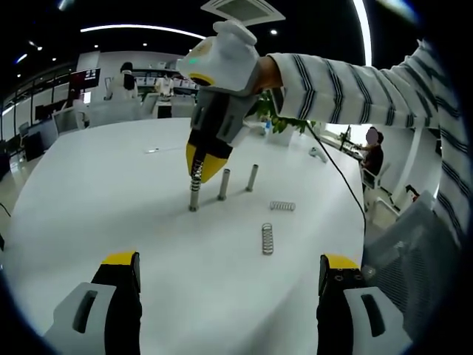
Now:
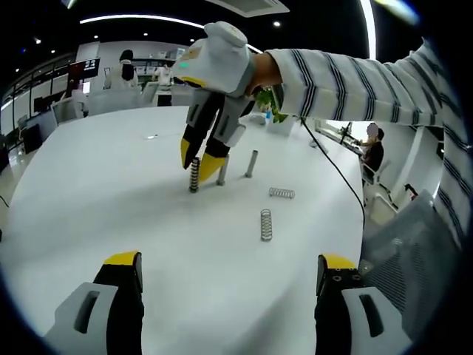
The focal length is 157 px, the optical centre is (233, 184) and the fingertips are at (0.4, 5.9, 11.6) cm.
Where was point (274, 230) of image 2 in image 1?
[275, 243]
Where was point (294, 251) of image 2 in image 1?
[295, 263]
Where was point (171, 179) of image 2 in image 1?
[172, 195]
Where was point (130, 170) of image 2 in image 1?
[131, 185]
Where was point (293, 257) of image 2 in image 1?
[293, 269]
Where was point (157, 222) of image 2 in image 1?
[159, 238]
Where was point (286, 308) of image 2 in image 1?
[286, 314]
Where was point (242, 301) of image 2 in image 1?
[243, 310]
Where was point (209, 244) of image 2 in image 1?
[211, 259]
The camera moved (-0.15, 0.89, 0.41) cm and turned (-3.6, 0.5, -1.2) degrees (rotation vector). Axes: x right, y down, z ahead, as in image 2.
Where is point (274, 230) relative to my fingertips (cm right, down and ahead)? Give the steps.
In image 1: (275, 243)
Lens distortion: small
With the camera's turn undone = (275, 243) rotated by (3.6, -0.5, 1.2) degrees = (272, 233)
Disparity in y = 233 − 230 = 3 px, too small to triangulate
Depth ≈ 21.8 cm
Right of the camera ≈ 6.1 cm
Down from the camera ≈ 6.8 cm
Offset = (right, down, depth) − fingertips = (6.1, 6.8, 21.8) − (0.4, 5.9, 11.6) = (5.7, 0.9, 10.2) cm
Would the fingertips close on that exact spot? no
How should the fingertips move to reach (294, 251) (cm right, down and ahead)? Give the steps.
In image 1: (295, 263)
Lens distortion: too large to triangulate
Depth ≈ 18.9 cm
Right of the camera ≈ 8.4 cm
Down from the camera ≈ 9.3 cm
Offset = (right, down, depth) − fingertips = (8.4, 9.3, 18.9) − (0.4, 5.9, 11.6) = (8.0, 3.4, 7.3) cm
Would the fingertips close on that exact spot? no
